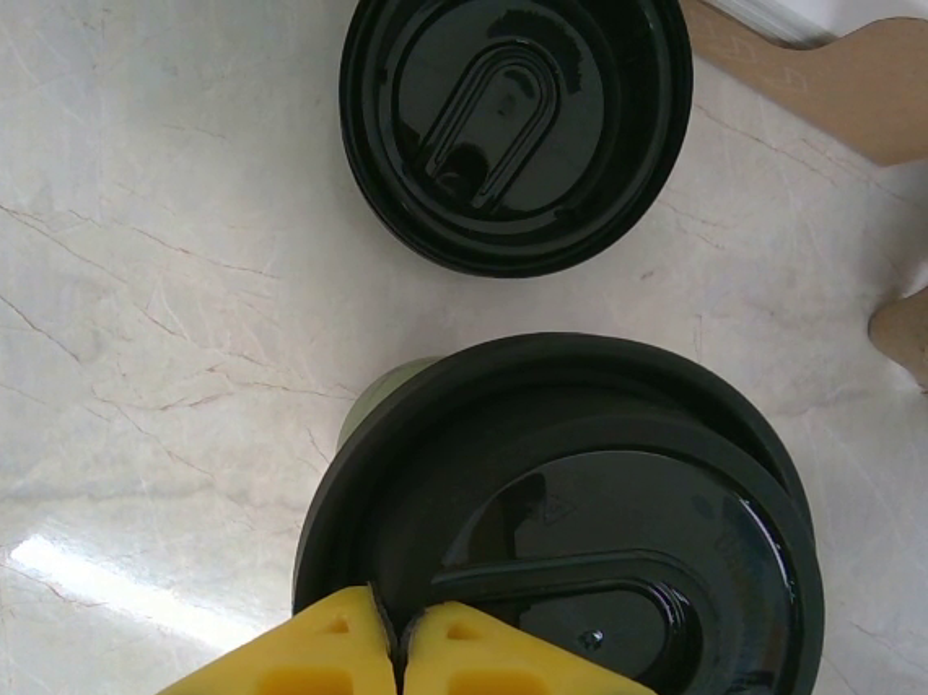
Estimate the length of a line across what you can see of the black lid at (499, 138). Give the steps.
True size: about 8.8 cm
Edges: (344, 138), (682, 138)
Apparent size = 682 - 344 = 338 px
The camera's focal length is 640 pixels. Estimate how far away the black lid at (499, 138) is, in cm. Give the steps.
Depth = focal length * true size / apparent size = 640 * 8.8 / 338 = 16.7 cm
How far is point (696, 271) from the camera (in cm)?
21.3
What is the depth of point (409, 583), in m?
0.08
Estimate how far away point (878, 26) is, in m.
0.16
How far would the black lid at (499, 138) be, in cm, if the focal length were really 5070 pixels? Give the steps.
Depth = focal length * true size / apparent size = 5070 * 8.8 / 338 = 132.0 cm
